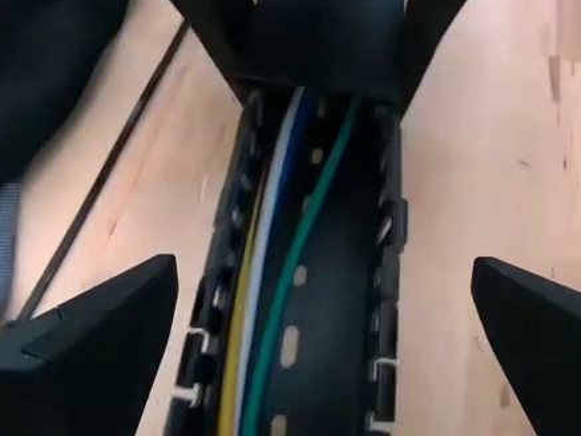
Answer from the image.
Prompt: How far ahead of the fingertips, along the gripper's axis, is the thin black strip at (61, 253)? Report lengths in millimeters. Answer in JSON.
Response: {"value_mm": 47}

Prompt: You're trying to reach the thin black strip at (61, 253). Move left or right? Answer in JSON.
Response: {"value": "left"}

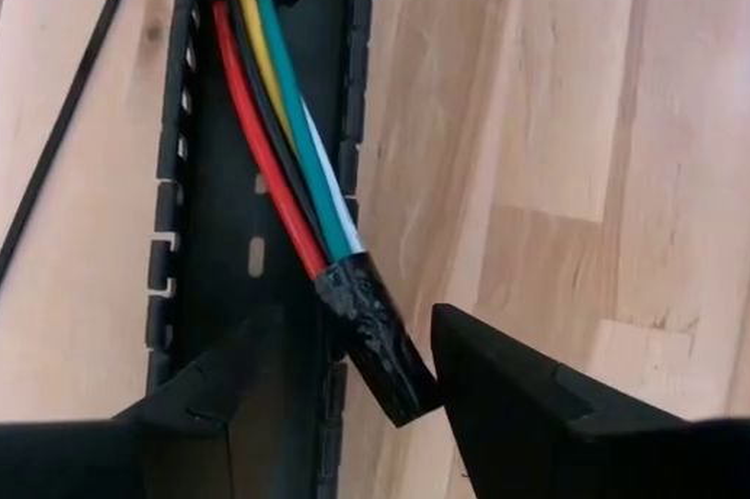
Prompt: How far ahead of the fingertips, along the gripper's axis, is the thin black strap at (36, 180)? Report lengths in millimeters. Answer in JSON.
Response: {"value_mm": 56}

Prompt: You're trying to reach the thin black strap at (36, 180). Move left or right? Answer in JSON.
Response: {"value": "left"}

